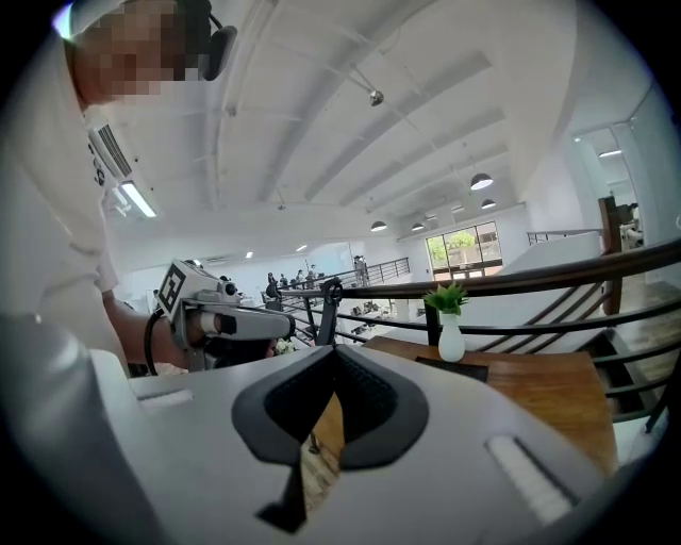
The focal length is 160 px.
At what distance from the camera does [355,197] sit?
500.9 cm

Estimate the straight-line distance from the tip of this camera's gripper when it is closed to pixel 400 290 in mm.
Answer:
806

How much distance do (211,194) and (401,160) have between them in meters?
4.665

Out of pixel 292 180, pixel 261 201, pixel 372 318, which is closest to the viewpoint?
pixel 372 318

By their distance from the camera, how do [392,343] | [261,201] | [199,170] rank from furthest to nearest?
[261,201]
[199,170]
[392,343]

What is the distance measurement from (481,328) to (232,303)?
0.863 meters

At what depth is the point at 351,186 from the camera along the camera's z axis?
4.607 m

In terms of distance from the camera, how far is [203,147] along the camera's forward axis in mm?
1679

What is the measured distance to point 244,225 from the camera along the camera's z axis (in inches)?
163.85

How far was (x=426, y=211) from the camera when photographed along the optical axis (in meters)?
5.891

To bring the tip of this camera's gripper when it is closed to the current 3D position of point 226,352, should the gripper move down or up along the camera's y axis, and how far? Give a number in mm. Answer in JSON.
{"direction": "down", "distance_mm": 53}

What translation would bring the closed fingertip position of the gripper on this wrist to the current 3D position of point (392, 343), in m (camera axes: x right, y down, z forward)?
(0.307, 0.353, 0.683)

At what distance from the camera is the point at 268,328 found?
15.3 cm

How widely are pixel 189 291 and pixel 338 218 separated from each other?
572.7 centimetres

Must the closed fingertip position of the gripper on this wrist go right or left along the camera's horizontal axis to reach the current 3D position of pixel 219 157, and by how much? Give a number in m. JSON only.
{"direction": "left", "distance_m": 1.840}

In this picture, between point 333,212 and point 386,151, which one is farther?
point 333,212

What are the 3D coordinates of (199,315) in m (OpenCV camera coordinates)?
(-0.156, 0.056, 0.149)

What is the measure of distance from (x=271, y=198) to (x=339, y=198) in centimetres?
225.4

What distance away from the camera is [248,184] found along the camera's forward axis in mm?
3398

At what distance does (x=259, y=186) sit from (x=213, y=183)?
49.23 inches

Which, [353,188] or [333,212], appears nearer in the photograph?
[353,188]

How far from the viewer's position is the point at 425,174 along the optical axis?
4009mm

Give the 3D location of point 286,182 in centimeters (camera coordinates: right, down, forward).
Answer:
(-124.7, -215.2, 373.3)

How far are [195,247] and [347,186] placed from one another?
4.651 m

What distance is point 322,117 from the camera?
2.104 m

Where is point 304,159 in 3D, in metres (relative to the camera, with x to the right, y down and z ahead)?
(-0.672, -2.342, 3.083)

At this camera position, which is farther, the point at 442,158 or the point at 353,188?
the point at 353,188
